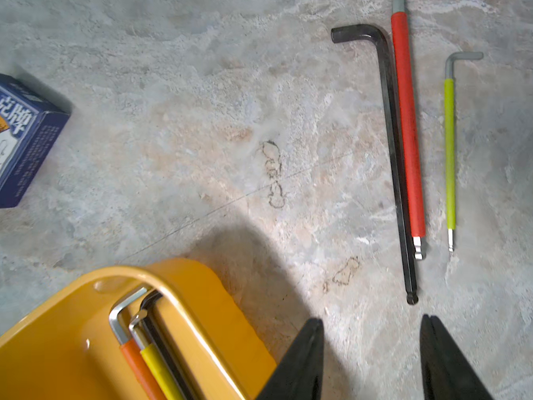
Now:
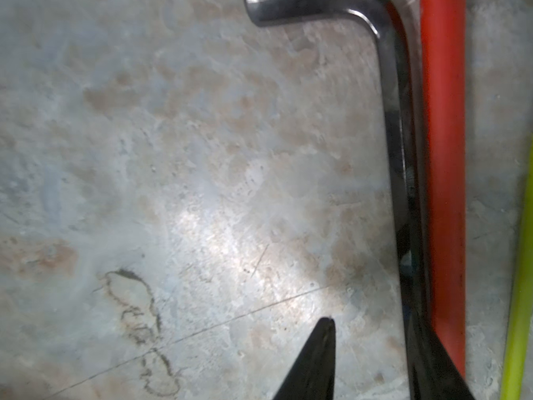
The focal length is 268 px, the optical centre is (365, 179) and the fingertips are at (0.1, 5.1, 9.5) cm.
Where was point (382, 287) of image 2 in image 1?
[381, 153]
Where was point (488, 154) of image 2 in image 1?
[426, 91]
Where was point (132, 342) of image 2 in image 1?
[268, 177]
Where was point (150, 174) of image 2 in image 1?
[287, 99]
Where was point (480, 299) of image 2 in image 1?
[430, 162]
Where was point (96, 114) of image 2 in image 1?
[271, 76]
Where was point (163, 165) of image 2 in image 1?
[292, 96]
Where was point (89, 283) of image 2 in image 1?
[255, 146]
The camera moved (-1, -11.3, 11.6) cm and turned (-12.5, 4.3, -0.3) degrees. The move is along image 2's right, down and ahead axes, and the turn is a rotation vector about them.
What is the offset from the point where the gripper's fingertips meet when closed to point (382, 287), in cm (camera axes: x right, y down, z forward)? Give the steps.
Same point in image 1: (381, 153)
Lens distortion: small
With the camera's turn undone = (381, 153) rotated by (12.5, -4.3, 0.3) degrees = (361, 92)
Disparity in y = 92 - 287 = -195 px
Pixels from centre = 92 - 179 = -87 px
Depth = (focal length × move down - pixels from centre × move ahead) / disparity = (268 × (-11.3) - (-87) × 11.6) / (-195) = (-3028.4 - (-1009.2)) / (-195) = -2019.2 / (-195) = 10.4 cm
Right of the camera ≈ 0.7 cm
Down from the camera ≈ 3.9 cm
Offset = (right, down, depth) - fingertips = (0.7, 3.9, 10.4) - (0.1, 5.1, 9.5) = (0.6, -1.2, 0.9) cm
Between the fingers? maybe
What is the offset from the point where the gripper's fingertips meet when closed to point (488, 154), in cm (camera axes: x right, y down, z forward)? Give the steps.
Same point in image 1: (426, 91)
Lens distortion: small, but non-square pixels can throw off triangulation
Depth by eye ≈ 10.1 cm
Right of the camera = (x - centre x) × depth / focal length = (488 - 365) × 10.1 / 268 = 4.6 cm
Down from the camera = (y - centre y) × depth / focal length = (154 - 179) × 10.1 / 268 = -0.9 cm
Offset = (right, down, depth) - fingertips = (4.6, -0.9, 10.1) - (0.1, 5.1, 9.5) = (4.5, -6.0, 0.6) cm
Between the fingers? no
